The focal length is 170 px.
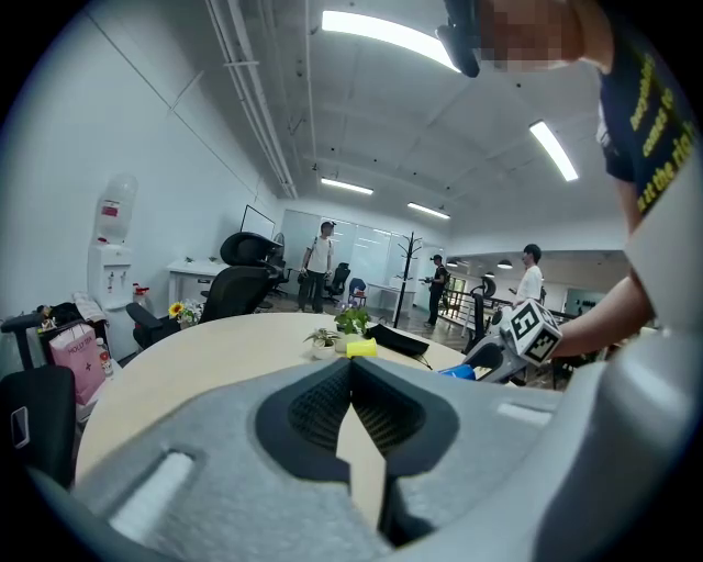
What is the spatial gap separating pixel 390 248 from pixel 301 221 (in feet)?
9.030

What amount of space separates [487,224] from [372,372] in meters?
5.320

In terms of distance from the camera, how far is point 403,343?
60.1cm

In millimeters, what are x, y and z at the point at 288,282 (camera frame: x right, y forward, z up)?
(-1697, 4390, -178)

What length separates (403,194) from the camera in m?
4.613

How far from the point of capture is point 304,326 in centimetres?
61.8

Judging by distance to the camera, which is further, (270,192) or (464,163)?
(270,192)

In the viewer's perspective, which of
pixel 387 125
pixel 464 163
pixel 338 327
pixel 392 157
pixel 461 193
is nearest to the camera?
pixel 338 327

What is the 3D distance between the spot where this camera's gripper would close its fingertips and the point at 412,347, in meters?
0.547

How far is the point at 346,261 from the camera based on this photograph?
4696mm

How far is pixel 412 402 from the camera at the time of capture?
0.186ft

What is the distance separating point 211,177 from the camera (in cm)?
162.1

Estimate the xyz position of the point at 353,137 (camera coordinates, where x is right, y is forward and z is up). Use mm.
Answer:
(67, 2951, 2989)

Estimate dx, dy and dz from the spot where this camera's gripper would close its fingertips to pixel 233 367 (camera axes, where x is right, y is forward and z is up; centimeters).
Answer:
(-25.6, 17.3, -14.1)

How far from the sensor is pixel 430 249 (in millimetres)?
4988

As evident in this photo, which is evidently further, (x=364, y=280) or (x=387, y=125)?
(x=364, y=280)

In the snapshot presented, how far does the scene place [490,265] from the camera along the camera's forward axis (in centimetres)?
402.5

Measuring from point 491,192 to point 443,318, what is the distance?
398.0cm

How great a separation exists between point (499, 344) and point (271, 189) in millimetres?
4806

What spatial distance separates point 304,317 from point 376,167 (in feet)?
14.182

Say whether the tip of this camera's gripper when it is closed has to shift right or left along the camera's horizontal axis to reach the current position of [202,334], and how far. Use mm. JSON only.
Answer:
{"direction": "left", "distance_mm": 416}

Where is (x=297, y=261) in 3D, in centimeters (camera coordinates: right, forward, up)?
(-152.3, 462.8, 41.6)

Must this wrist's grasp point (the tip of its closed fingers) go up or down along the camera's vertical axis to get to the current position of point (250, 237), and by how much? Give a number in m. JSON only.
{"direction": "up", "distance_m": 0.206}

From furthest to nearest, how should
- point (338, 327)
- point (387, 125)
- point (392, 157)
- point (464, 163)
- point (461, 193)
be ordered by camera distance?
point (461, 193), point (392, 157), point (464, 163), point (387, 125), point (338, 327)

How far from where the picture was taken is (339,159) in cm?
361.1

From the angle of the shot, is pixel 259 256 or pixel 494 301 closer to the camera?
pixel 259 256

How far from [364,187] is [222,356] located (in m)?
4.068
